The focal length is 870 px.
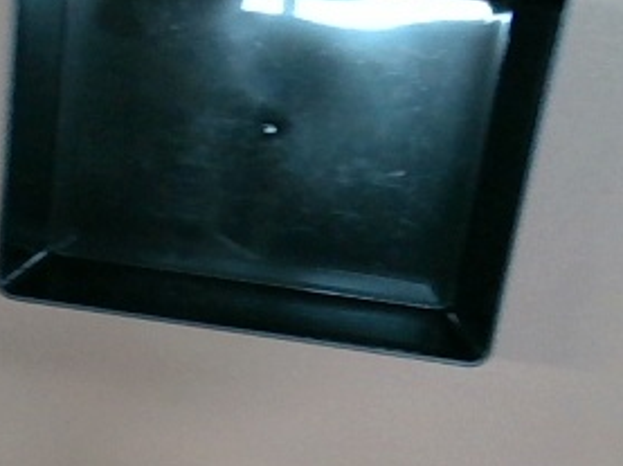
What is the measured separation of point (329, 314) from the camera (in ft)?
2.06

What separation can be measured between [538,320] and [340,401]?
15.6 centimetres

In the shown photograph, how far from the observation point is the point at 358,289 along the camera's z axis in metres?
0.65

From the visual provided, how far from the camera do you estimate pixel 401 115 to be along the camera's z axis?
0.63 metres

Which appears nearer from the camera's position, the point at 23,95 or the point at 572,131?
the point at 23,95

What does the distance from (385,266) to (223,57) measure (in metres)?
0.19

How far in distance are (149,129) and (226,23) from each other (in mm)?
90

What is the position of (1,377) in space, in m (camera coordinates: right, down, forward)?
(-0.245, 0.113, 0.656)

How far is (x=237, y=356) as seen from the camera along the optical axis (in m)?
0.66

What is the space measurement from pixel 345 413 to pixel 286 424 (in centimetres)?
4.6

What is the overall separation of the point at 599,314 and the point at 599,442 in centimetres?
10.0

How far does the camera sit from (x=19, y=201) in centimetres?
58.0

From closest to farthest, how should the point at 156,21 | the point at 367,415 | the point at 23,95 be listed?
the point at 23,95 → the point at 156,21 → the point at 367,415

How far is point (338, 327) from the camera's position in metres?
0.61

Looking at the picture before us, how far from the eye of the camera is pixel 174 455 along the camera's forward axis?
26.36 inches

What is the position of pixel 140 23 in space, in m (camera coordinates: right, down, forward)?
(-0.120, -0.145, 0.611)

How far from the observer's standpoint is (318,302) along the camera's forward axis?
2.106ft

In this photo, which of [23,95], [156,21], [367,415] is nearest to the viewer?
[23,95]

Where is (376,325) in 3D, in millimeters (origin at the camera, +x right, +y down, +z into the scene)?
(45, 66, 622)

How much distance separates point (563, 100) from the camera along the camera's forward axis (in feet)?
2.06

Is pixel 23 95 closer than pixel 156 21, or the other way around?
pixel 23 95

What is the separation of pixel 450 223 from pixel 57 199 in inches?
11.26

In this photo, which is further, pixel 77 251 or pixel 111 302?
pixel 77 251
